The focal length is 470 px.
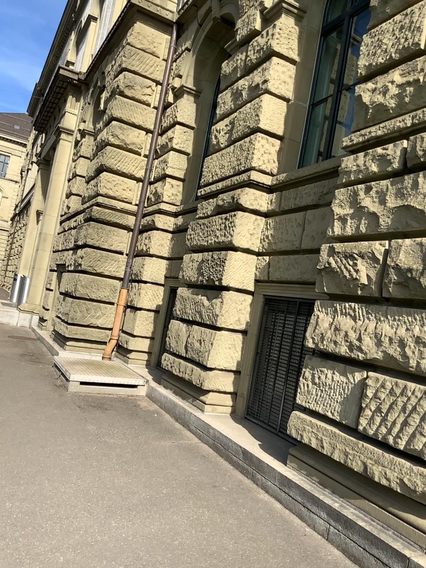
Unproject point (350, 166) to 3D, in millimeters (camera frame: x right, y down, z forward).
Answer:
(1226, -988, 4188)

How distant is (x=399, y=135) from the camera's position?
148 inches

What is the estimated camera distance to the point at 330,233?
4.22m

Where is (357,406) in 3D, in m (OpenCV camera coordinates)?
(1.09, 0.96, 3.55)

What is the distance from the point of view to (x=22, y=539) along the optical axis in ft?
9.11

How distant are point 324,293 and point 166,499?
214 centimetres

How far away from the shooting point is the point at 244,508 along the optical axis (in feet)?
12.2

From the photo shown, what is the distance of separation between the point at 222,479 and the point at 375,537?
148 cm

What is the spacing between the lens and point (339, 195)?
13.8 ft

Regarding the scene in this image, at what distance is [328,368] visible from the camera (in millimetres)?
3961

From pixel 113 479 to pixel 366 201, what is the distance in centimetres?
307

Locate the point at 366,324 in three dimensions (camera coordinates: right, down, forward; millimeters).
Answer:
(1188, 356, 3648)

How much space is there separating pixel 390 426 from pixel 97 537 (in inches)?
80.3

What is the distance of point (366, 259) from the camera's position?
12.4 feet

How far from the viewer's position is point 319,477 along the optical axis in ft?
12.4

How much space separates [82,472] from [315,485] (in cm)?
187

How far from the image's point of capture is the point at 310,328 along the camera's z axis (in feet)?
13.8
